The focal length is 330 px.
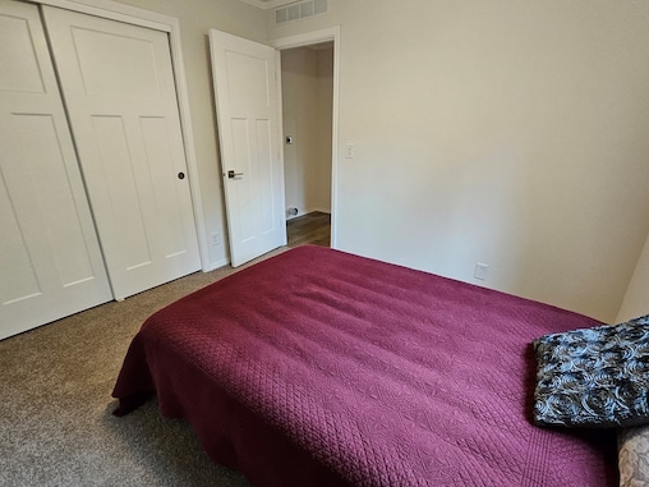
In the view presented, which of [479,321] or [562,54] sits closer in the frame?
[479,321]

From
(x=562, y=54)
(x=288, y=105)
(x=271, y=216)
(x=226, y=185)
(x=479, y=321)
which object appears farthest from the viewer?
(x=288, y=105)

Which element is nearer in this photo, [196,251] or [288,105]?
[196,251]

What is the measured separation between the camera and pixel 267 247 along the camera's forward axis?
3592mm

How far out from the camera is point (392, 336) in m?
1.26

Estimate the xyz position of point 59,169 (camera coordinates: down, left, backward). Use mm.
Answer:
(-479, 1718, -2143)

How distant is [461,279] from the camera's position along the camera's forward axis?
252 centimetres

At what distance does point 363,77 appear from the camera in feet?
8.68

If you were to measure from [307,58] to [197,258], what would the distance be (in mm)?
3291

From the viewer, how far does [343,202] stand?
3.04m

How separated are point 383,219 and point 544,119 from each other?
131 cm

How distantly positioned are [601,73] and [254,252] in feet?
9.77

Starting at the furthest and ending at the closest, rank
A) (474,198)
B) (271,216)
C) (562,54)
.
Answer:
(271,216), (474,198), (562,54)

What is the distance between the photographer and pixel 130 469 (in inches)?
52.5

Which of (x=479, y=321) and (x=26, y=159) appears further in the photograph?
(x=26, y=159)

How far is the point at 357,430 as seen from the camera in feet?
2.88

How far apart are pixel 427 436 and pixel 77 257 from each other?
8.29 feet

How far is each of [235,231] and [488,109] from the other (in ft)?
7.61

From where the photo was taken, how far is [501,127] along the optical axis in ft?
7.03

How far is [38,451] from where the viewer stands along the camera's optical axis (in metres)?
1.40

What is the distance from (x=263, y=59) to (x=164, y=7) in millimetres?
854

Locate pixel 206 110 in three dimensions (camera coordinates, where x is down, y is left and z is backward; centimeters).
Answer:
(-114, 101, -283)

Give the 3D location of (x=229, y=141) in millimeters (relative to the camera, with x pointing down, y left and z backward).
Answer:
(-902, 841, -2910)
